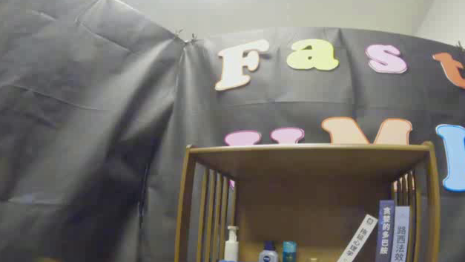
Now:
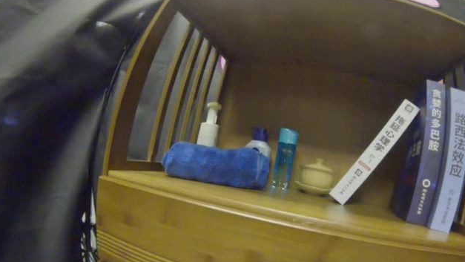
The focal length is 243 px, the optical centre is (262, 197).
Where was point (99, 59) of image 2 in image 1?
[128, 178]
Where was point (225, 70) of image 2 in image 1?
[235, 190]
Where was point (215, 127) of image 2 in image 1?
[236, 244]
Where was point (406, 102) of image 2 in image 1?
[367, 216]
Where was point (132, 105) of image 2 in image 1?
[185, 244]
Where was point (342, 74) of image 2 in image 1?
[324, 184]
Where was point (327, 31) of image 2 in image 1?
[306, 166]
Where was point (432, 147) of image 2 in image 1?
[383, 251]
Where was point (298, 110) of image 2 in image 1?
[294, 218]
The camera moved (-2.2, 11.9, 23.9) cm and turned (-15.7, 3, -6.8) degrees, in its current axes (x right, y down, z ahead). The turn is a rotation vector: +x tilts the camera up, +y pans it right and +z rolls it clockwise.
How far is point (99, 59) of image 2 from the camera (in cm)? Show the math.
In image 1: (128, 178)
Lens distortion: too large to triangulate
Depth by eye: about 48.4 cm
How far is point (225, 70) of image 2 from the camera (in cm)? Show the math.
In image 1: (235, 190)
Lens distortion: too large to triangulate
Depth by eye: about 55.5 cm
